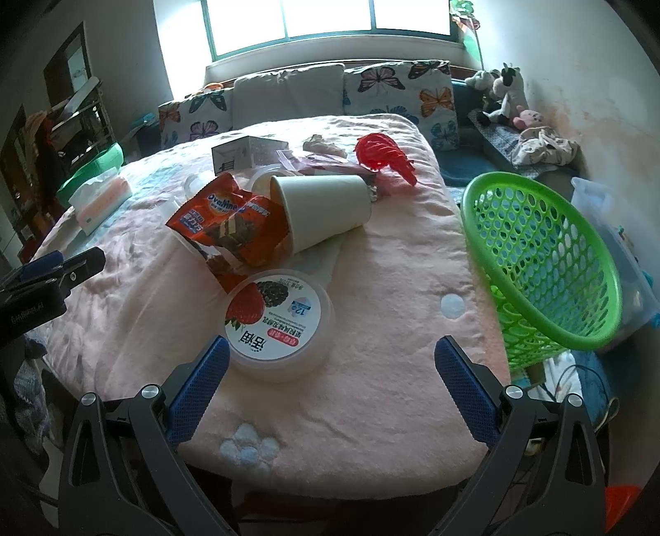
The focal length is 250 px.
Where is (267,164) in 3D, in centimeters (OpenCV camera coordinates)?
(-8.1, -12.8, 29.5)

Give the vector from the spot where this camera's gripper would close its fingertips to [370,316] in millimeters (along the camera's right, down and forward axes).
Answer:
(28, 2, 62)

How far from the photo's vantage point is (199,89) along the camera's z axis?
1.430 metres

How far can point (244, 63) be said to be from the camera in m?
1.441

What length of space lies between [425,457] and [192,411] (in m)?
0.135

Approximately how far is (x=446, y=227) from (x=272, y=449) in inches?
9.87

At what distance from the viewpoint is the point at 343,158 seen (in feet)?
1.106

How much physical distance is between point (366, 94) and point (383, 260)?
110.1cm

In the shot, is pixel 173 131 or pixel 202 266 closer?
pixel 202 266

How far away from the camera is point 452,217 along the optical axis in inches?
9.95

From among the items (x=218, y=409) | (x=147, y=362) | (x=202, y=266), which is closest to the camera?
(x=218, y=409)

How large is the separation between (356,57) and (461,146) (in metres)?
1.089

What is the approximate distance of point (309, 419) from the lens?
142 millimetres

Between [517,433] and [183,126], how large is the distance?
156.8 centimetres

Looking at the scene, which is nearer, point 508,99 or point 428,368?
point 428,368

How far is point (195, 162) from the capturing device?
0.475 m

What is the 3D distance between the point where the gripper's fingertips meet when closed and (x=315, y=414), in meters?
0.062

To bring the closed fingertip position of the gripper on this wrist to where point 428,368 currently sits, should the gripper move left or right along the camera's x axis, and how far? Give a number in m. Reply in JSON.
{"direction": "right", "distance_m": 0.065}

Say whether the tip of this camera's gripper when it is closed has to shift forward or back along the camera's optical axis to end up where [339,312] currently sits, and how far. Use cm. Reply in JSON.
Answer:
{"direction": "forward", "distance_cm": 6.7}

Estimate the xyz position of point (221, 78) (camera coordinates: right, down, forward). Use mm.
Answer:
(-909, -1549, 1518)

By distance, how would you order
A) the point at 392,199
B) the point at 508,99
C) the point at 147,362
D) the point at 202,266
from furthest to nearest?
the point at 508,99 > the point at 392,199 > the point at 202,266 > the point at 147,362

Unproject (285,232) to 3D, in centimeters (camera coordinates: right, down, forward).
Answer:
(-4.1, -3.0, 22.1)

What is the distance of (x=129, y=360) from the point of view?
0.567 ft

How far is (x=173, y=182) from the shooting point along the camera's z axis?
42.6 cm

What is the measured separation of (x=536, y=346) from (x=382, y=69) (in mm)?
1235

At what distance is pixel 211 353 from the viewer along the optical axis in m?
0.091

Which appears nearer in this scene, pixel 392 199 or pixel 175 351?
pixel 175 351
